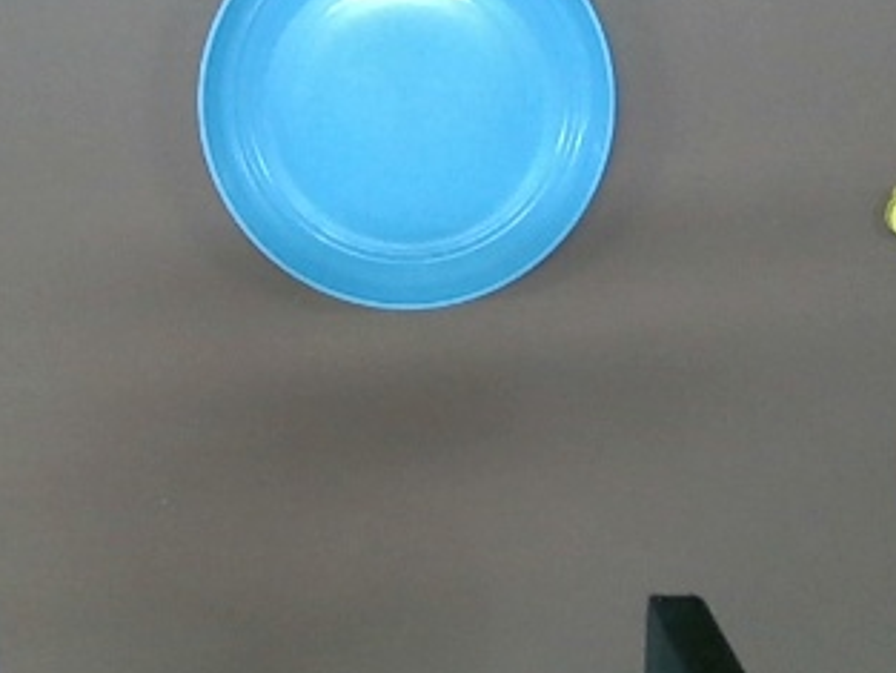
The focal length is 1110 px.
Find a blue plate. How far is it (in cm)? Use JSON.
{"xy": [405, 73], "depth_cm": 54.3}
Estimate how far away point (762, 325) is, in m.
0.568
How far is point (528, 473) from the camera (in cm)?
58.4
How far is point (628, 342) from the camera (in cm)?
57.0
